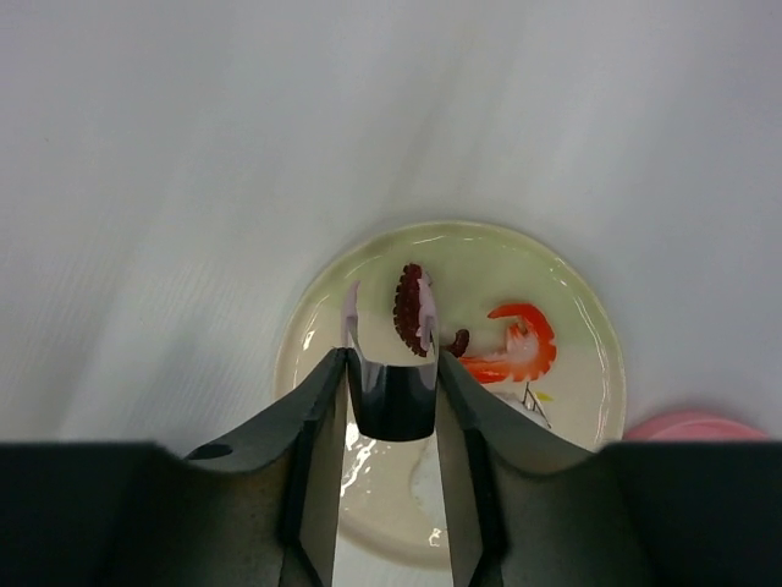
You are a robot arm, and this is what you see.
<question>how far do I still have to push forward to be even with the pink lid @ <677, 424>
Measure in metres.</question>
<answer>0.05m</answer>
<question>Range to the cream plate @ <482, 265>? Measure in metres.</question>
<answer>0.28m</answer>
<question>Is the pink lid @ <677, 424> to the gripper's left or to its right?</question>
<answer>right</answer>
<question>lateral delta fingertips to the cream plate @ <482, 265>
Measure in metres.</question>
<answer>right 0.05m</answer>
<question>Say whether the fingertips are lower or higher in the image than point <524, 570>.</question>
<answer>higher</answer>
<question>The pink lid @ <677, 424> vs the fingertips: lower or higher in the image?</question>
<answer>lower</answer>
